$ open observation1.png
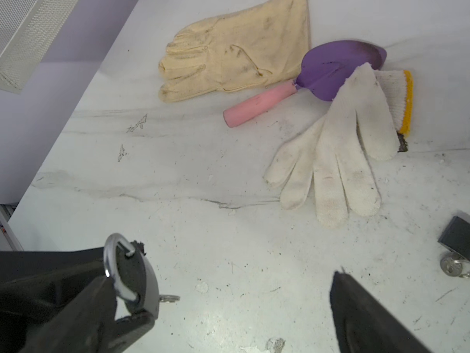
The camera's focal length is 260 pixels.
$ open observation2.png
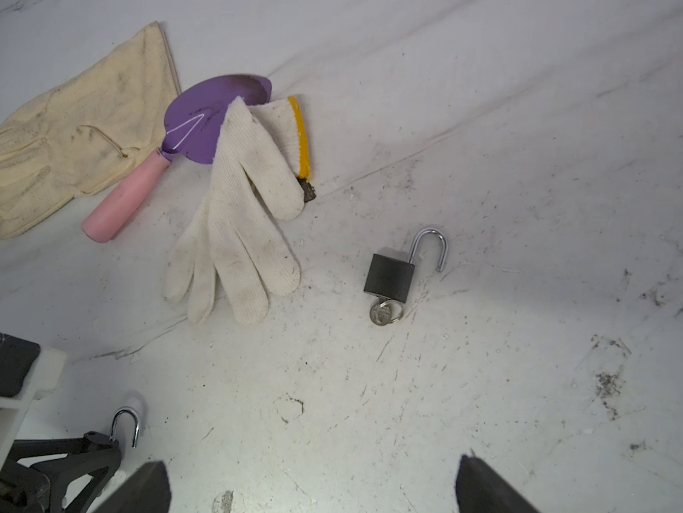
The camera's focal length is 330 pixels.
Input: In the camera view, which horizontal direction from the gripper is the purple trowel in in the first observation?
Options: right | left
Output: right
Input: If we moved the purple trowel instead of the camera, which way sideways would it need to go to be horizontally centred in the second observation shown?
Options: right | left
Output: right
